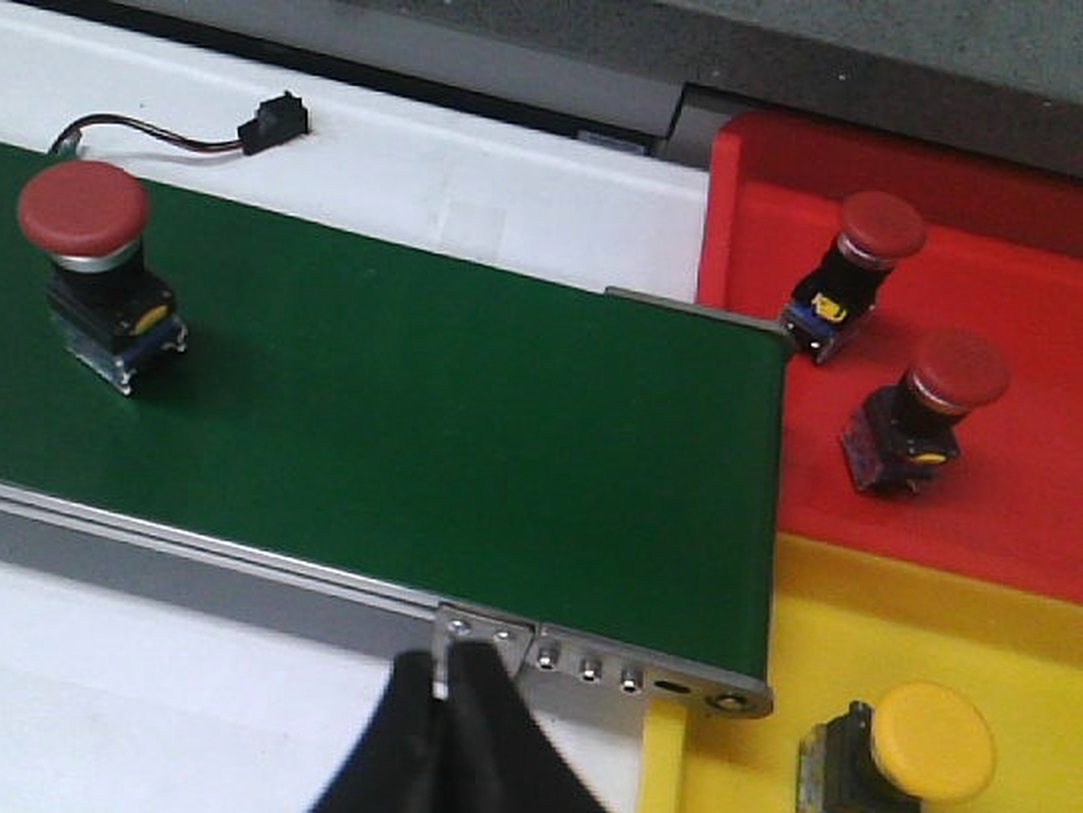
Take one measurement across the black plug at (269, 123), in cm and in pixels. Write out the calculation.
Actual size ≈ 3.8 cm
Opposite edges: (239, 136), (304, 110)
Apparent size = sqrt((304 - 239)^2 + (136 - 110)^2) = 70 px
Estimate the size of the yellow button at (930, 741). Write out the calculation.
Actual size ≈ 3.7 cm
Opposite edges: (872, 741), (992, 741)
Apparent size = 992 - 872 = 120 px
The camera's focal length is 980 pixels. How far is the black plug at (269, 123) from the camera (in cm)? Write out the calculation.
Distance = focal length * actual size / apparent size = 980 * 3.8 / 70 = 53.2 cm
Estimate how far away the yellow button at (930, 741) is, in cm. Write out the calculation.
Distance = focal length * actual size / apparent size = 980 * 3.7 / 120 = 30.2 cm
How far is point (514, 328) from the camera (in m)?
0.39
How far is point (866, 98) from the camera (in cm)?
48.4
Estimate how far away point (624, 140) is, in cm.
55.7
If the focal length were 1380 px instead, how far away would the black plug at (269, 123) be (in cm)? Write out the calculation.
Distance = focal length * actual size / apparent size = 1380 * 3.8 / 70 = 74.9 cm
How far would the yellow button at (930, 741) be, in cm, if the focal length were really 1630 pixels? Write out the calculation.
Distance = focal length * actual size / apparent size = 1630 * 3.7 / 120 = 50.3 cm
